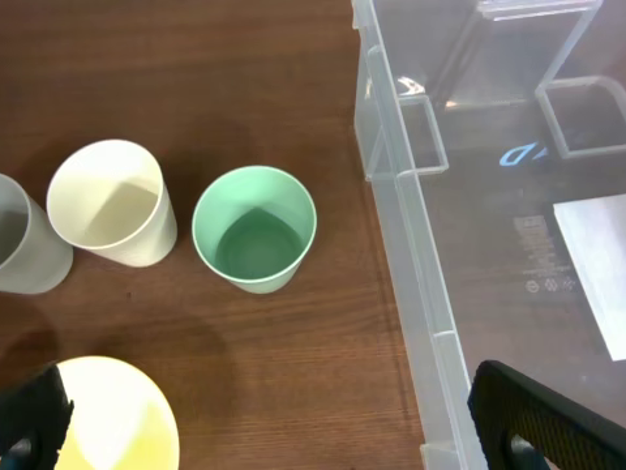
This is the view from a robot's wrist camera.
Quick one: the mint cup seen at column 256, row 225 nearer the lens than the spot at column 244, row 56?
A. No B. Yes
B
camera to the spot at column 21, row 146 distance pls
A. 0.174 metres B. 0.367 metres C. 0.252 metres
B
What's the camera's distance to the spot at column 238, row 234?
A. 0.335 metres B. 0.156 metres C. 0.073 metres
A
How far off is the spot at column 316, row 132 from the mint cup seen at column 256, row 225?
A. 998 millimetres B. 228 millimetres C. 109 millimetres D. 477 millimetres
C
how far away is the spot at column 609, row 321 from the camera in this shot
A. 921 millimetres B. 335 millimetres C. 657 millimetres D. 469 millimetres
B
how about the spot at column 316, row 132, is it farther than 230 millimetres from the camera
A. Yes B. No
A
